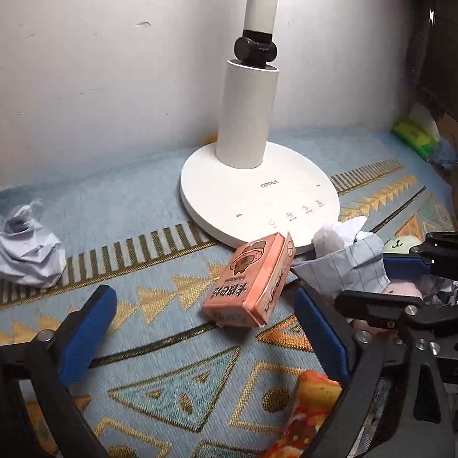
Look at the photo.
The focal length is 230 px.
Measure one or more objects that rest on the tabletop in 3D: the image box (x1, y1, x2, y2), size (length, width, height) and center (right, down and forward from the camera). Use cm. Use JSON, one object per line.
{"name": "orange small box", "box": [202, 233, 295, 327], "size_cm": [5.5, 3.5, 4.0], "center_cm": [1.2, 3.3, 13.6]}

